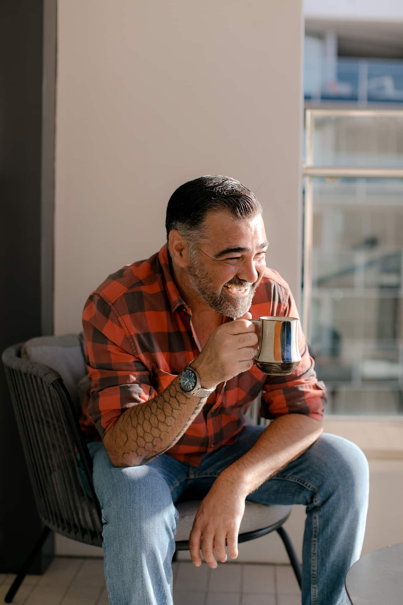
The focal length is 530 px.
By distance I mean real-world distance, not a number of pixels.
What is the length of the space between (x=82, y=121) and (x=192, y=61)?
45 cm

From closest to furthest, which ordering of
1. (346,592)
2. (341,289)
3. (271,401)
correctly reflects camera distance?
(346,592), (271,401), (341,289)

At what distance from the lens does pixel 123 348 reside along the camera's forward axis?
127 cm

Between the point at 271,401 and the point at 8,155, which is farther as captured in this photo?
the point at 8,155

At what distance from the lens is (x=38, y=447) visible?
4.74 feet

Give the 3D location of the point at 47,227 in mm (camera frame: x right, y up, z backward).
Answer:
(-545, 265, -1863)

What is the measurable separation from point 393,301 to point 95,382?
53.2ft

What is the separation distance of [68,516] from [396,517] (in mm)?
1146

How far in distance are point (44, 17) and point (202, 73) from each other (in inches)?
22.1

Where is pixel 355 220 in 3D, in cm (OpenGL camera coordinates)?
(503, 267, -1711)

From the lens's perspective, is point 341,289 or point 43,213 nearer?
point 43,213

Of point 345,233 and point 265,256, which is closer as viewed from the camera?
point 265,256

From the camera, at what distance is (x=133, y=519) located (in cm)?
105

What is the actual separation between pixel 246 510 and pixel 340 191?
1601 centimetres

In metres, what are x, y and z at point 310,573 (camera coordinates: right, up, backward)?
(0.25, -0.64, -1.23)

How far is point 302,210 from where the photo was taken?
1915mm

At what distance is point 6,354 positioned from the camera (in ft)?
4.86

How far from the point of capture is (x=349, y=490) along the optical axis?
1.23 metres

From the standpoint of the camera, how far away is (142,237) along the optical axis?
193 cm

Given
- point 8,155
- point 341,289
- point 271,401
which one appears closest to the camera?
point 271,401

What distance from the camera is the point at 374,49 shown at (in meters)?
16.6

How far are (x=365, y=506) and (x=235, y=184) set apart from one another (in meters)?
0.83

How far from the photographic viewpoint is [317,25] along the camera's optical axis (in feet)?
45.6
